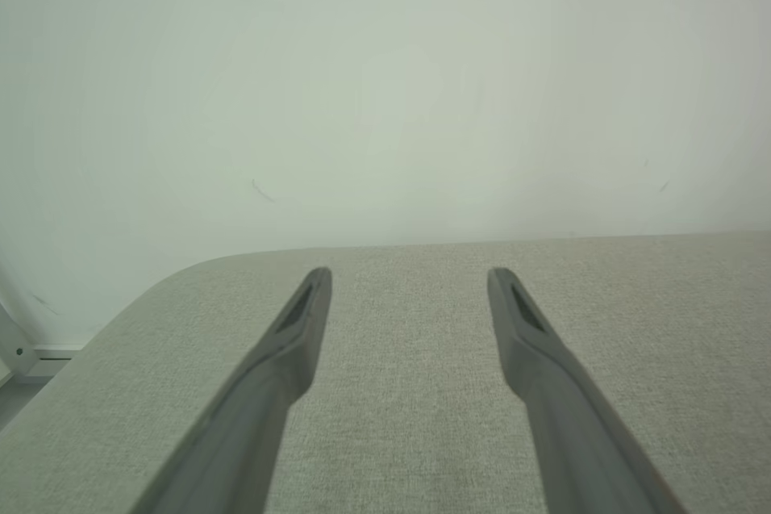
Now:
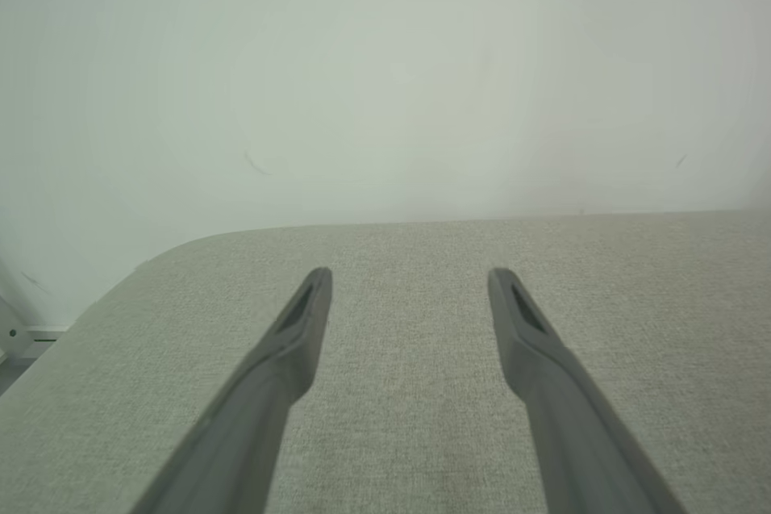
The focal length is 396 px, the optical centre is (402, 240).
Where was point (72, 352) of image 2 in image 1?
[91, 368]
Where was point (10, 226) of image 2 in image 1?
[22, 247]
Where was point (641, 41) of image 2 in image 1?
[622, 75]
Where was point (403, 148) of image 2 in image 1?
[401, 175]
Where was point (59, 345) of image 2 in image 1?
[75, 363]
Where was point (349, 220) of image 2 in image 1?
[349, 242]
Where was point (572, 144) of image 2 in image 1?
[560, 170]
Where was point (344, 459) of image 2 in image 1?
[346, 464]
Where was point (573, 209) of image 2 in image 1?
[563, 231]
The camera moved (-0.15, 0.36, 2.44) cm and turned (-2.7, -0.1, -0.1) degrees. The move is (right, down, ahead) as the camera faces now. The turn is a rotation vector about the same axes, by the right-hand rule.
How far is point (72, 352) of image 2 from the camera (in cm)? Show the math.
In image 1: (91, 368)
Lens distortion: too large to triangulate
Estimated depth ≈ 27.4 cm
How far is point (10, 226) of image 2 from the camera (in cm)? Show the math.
In image 1: (22, 247)
Lens distortion: too large to triangulate
Estimated depth ≈ 58.5 cm
